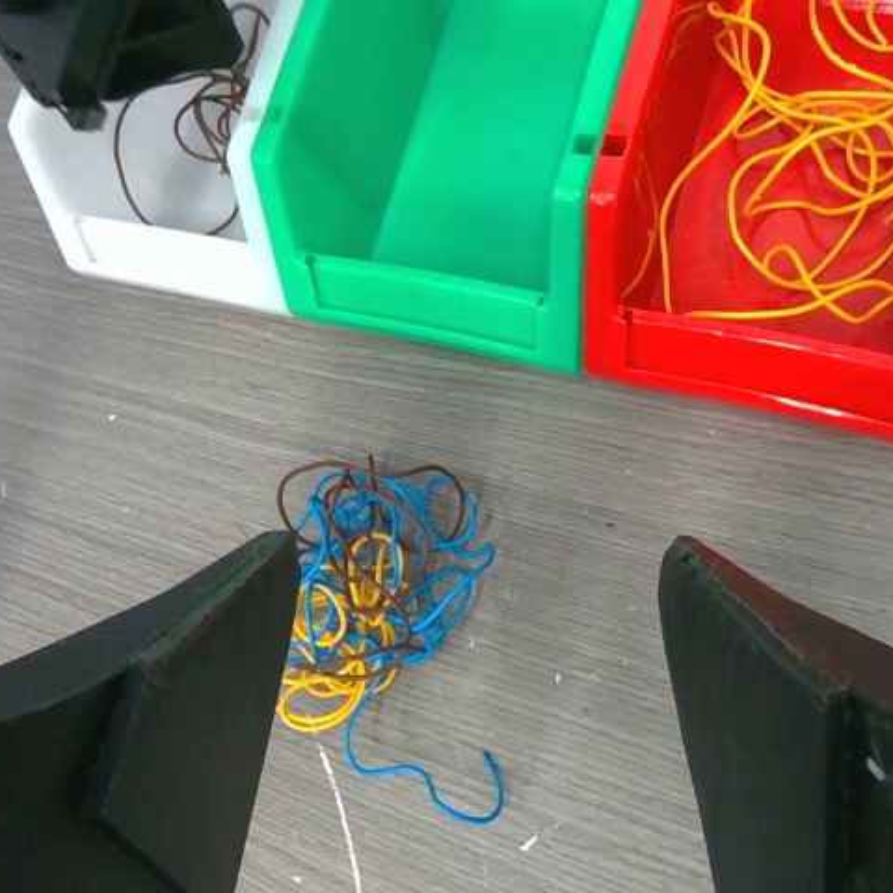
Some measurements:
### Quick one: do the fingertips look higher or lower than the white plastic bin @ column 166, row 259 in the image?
lower

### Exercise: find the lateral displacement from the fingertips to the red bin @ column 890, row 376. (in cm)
12.0 to the right

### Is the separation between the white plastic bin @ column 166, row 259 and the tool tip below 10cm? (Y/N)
N

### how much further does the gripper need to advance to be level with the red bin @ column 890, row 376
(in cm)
8.4

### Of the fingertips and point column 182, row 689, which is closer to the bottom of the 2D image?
point column 182, row 689

